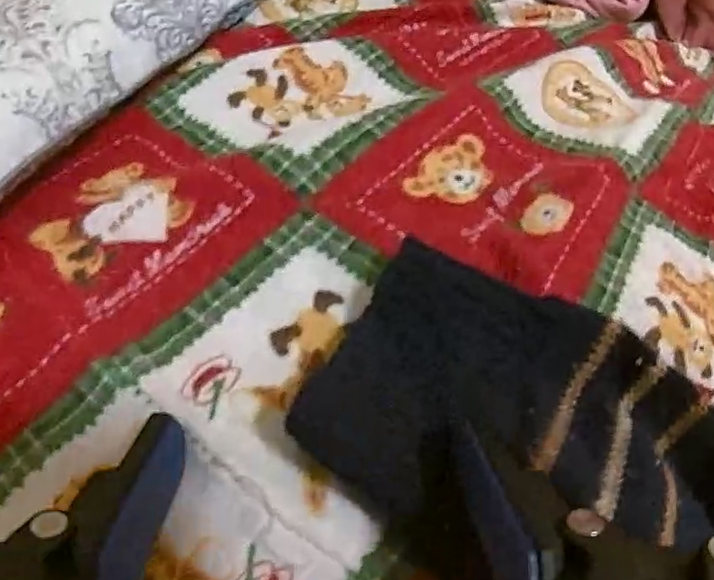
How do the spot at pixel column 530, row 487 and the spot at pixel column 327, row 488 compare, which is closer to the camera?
The spot at pixel column 530, row 487
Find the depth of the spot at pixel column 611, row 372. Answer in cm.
Roughly 12.7 cm
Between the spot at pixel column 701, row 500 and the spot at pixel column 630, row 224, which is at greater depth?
The spot at pixel column 630, row 224
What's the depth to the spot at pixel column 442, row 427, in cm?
Roughly 11.8 cm
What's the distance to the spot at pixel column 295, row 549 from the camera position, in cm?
Roughly 10.3 cm
